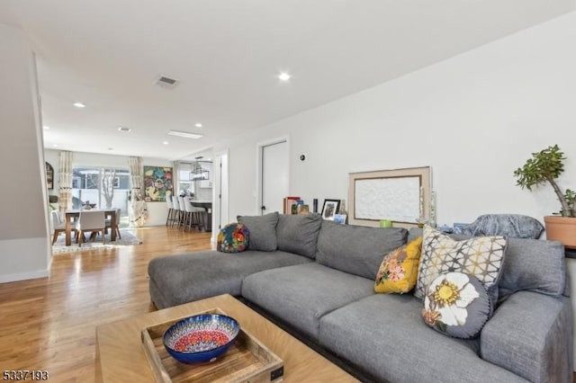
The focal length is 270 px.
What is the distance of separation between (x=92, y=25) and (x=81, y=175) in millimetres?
8003

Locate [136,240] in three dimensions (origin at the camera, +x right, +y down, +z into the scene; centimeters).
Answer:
(-354, 115, 641)

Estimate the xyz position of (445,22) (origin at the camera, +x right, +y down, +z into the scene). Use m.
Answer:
(1.08, -1.16, 1.89)

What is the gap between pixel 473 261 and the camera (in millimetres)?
1439

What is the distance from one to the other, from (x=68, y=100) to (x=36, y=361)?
3.13 meters

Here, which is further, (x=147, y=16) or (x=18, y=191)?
(x=18, y=191)

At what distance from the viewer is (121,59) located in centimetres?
246

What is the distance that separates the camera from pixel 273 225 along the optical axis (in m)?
3.18

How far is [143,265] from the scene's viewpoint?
432 cm

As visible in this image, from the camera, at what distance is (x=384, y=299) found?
1.69 m

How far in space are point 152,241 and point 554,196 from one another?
6826 millimetres

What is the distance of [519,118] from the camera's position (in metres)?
1.98

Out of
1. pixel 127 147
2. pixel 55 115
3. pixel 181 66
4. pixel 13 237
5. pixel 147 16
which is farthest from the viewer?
pixel 127 147

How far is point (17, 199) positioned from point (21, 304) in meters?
1.15

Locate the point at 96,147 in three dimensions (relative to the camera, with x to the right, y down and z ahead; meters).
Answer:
(-5.12, -1.17, 7.34)

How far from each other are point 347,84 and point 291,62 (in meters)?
0.78

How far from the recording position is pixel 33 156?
2.75 metres

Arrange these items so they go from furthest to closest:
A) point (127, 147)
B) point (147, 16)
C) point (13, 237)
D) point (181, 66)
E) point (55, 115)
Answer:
point (127, 147), point (55, 115), point (13, 237), point (181, 66), point (147, 16)

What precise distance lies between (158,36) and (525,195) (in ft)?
9.63

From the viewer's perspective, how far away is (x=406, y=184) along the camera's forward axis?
105 inches

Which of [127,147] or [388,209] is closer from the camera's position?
[388,209]

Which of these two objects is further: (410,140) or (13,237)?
(13,237)

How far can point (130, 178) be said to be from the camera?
349 inches
